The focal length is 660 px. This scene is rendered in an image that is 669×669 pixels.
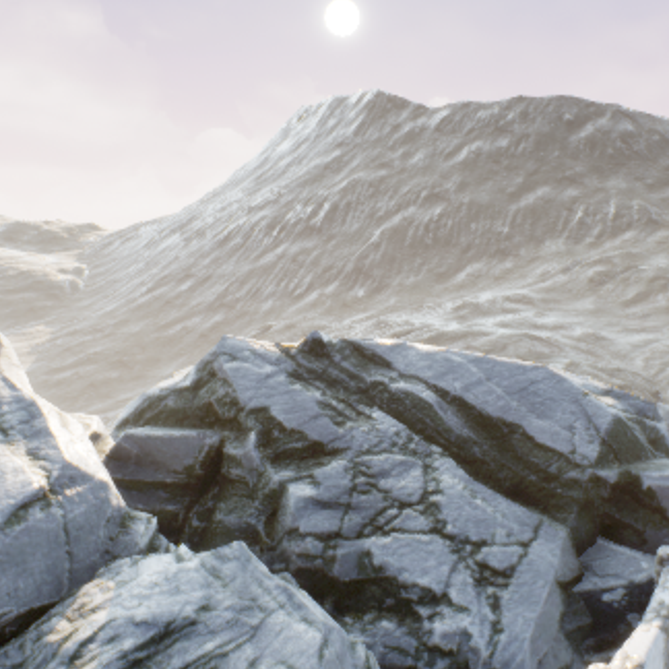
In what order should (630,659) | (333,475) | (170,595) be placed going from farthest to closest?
1. (333,475)
2. (170,595)
3. (630,659)

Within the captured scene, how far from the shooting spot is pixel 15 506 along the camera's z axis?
12513 millimetres

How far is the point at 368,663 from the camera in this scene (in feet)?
39.0

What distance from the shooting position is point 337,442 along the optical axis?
16.9 meters

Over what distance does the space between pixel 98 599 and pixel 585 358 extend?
37.0m

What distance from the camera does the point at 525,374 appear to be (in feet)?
64.7

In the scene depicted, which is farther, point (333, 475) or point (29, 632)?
point (333, 475)

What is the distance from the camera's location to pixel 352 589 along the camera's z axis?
14.1 meters

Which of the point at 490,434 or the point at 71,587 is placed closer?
the point at 71,587

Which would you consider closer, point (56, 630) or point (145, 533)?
point (56, 630)

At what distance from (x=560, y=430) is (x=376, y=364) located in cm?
544

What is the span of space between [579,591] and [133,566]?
31.7 feet

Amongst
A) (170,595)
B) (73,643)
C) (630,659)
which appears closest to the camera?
(630,659)

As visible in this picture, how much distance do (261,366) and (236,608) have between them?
8.06 meters

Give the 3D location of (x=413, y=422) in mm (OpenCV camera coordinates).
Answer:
(2212, 2319, 18207)

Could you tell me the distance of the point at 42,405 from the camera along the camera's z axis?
15.9 m

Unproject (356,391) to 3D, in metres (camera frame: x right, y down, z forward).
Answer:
(0.68, 1.56, 19.16)

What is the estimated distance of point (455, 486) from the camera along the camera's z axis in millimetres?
15858

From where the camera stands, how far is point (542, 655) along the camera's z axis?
13.1 m

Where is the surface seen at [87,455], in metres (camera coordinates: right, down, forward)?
(-5.28, 2.54, 14.95)

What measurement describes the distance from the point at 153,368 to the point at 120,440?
6408cm

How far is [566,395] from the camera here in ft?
62.9

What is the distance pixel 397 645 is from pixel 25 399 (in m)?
9.75
